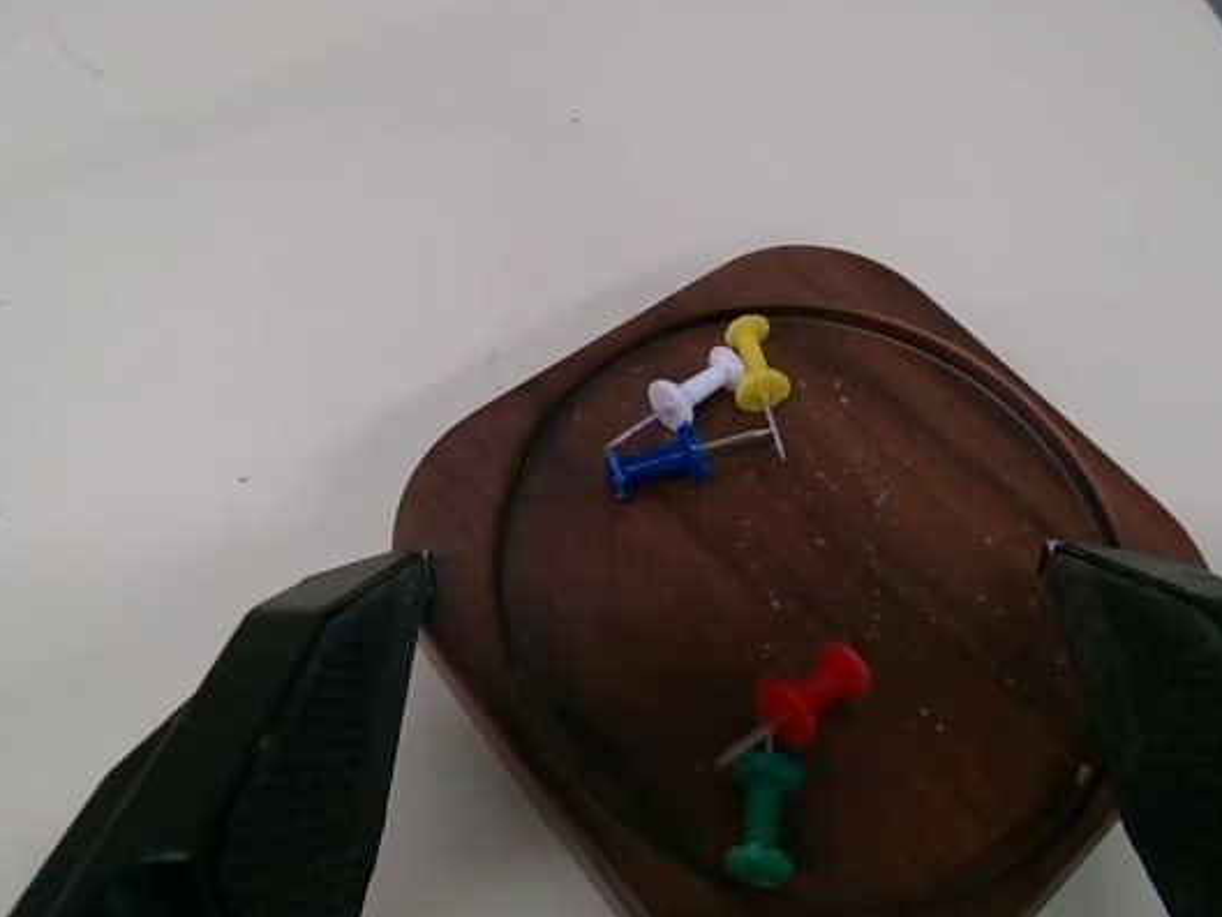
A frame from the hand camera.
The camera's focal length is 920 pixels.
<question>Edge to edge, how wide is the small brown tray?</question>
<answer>0.092 meters</answer>
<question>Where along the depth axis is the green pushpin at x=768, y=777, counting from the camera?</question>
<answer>0.104 meters</answer>
